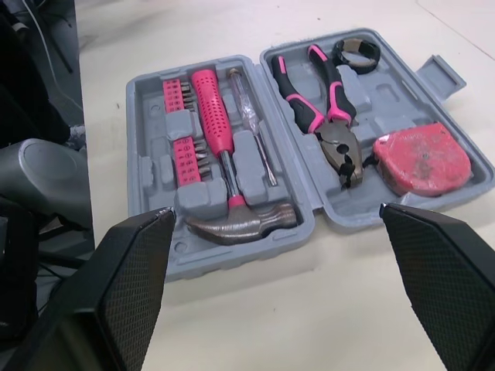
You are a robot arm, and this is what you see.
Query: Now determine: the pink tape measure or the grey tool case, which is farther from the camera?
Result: The grey tool case
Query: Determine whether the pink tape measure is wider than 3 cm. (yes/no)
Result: Yes
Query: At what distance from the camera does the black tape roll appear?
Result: 30 cm
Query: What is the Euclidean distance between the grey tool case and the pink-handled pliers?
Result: 5 cm
